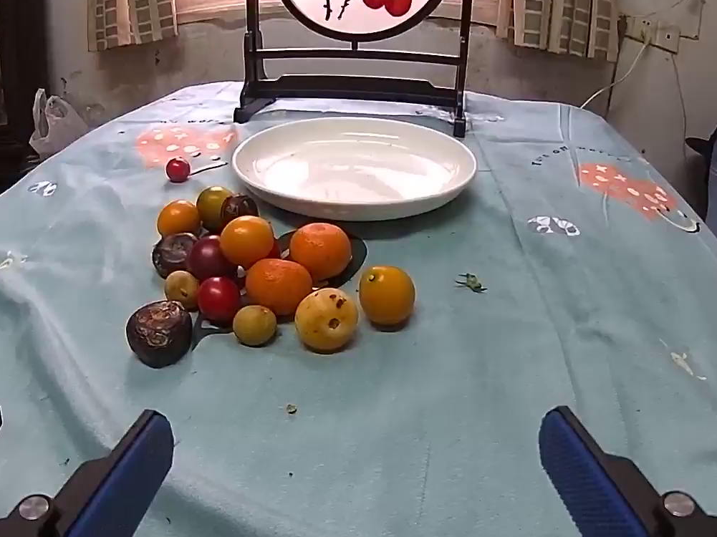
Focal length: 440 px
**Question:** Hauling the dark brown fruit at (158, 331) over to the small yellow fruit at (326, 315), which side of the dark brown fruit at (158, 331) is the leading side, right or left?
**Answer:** right

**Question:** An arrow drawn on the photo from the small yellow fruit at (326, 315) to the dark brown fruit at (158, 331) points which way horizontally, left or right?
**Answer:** left

